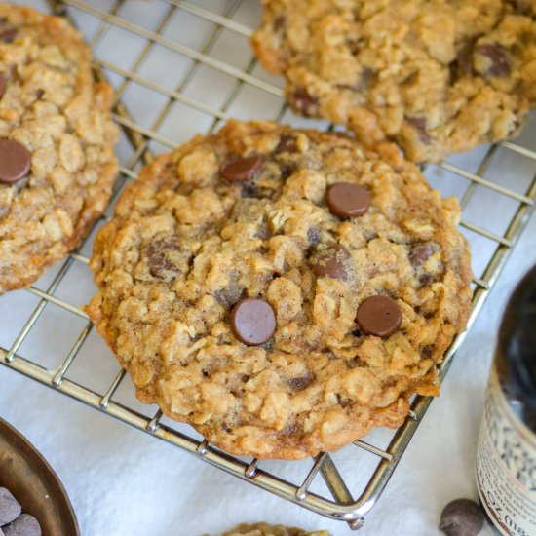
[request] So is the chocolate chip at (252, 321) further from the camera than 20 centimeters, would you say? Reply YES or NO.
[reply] YES
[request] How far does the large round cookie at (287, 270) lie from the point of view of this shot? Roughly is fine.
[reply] approx. 29 centimeters
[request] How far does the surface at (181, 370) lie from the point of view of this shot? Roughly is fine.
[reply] approx. 28 centimeters
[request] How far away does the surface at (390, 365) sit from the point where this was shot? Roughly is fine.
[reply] approx. 27 centimeters
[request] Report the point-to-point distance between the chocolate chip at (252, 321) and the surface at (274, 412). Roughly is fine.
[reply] approx. 2 centimeters
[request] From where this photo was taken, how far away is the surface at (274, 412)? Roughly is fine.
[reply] approx. 27 centimeters
